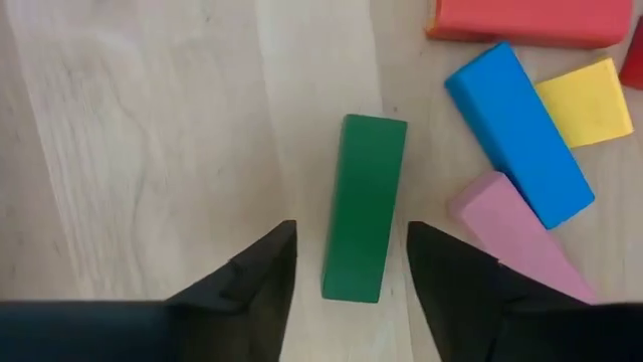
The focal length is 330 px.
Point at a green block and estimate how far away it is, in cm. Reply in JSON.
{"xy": [374, 136], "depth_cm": 11.6}
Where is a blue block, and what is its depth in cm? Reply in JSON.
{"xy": [489, 86], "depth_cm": 12.3}
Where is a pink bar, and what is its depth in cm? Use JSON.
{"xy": [489, 207], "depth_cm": 13.0}
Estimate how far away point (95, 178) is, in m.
0.130
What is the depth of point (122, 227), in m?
0.133
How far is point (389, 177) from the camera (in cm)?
11.8
